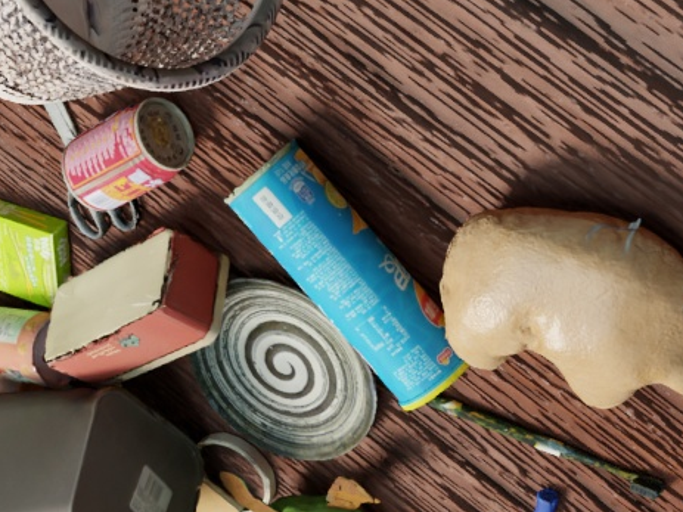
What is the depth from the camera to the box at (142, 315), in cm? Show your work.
Edge pixels: (34, 355), (227, 258)
Physical span parallel to the image plane ≈ 18.1 cm
Apparent span = √((227 - 34)² + (355 - 258)²) = 216 px
Focal length ≈ 1350 px
Depth = focal length · physical span / apparent span = 1350 · 18.1 / 216 = 113.1 cm
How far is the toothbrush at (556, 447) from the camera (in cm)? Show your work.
Edge pixels: (431, 400), (663, 492)
Physical span parallel to the image plane ≈ 18.9 cm
Apparent span = √((663 - 431)² + (492 - 400)²) = 250 px
Depth = focal length · physical span / apparent span = 1350 · 18.9 / 250 = 102.1 cm
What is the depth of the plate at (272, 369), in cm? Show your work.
Edge pixels: (228, 284), (371, 428)
Physical span parallel to the image plane ≈ 16.9 cm
Apparent span = √((371 - 228)² + (428 - 284)²) = 203 px
Depth = focal length · physical span / apparent span = 1350 · 16.9 / 203 = 112.4 cm
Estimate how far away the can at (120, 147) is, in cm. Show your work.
Edge pixels: (67, 186), (189, 122)
Physical span parallel to the image plane ≈ 11.0 cm
Apparent span = √((189 - 67)² + (186 - 122)²) = 138 px
Depth = focal length · physical span / apparent span = 1350 · 11.0 / 138 = 107.6 cm
